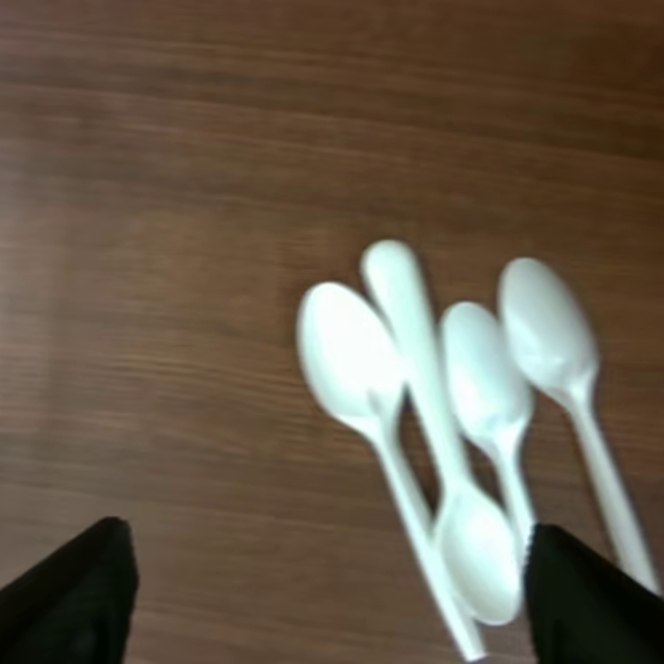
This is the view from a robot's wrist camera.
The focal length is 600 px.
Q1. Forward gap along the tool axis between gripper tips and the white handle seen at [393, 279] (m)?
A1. 0.16 meters

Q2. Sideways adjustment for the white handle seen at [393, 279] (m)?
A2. 0.03 meters right

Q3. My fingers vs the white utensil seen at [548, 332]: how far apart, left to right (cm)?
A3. 9 centimeters right

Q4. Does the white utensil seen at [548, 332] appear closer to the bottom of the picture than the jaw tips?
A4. no

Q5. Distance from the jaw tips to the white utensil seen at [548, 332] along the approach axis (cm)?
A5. 16 centimeters

